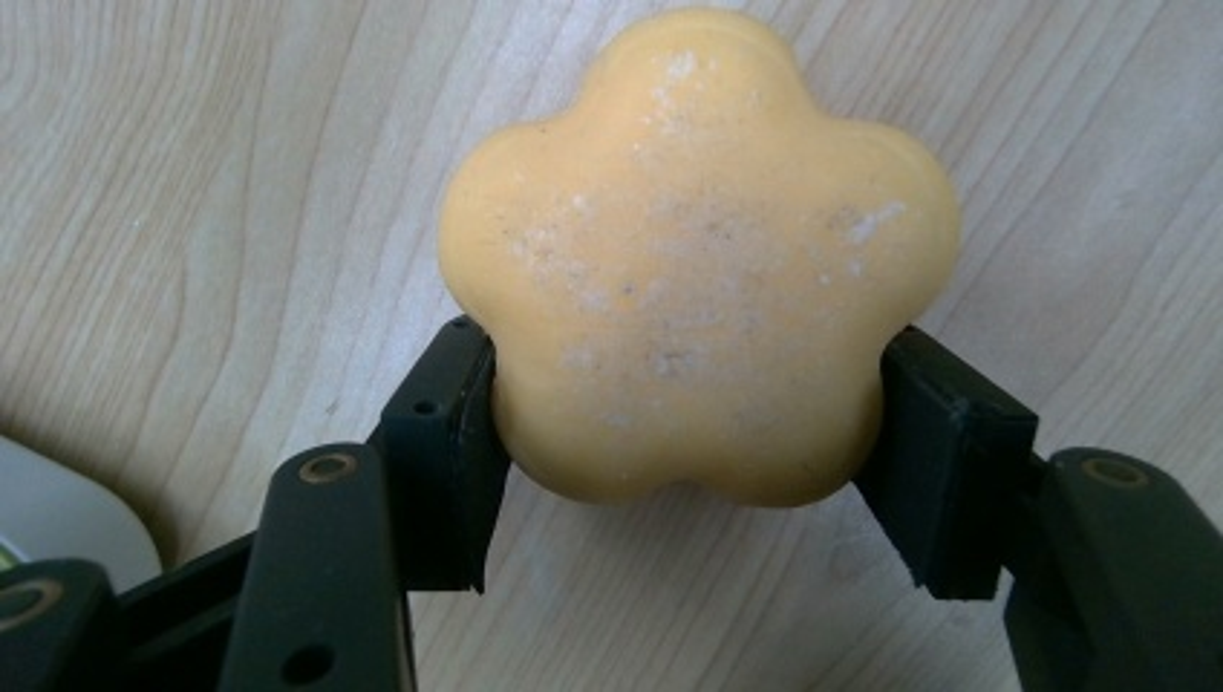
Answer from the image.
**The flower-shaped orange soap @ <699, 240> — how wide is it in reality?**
53 millimetres

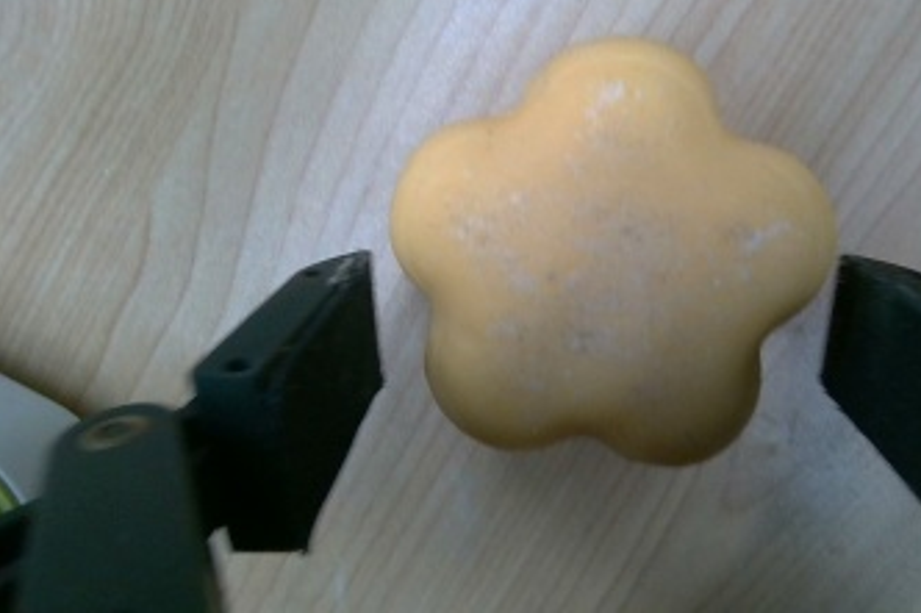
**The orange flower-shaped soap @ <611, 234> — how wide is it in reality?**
56 millimetres

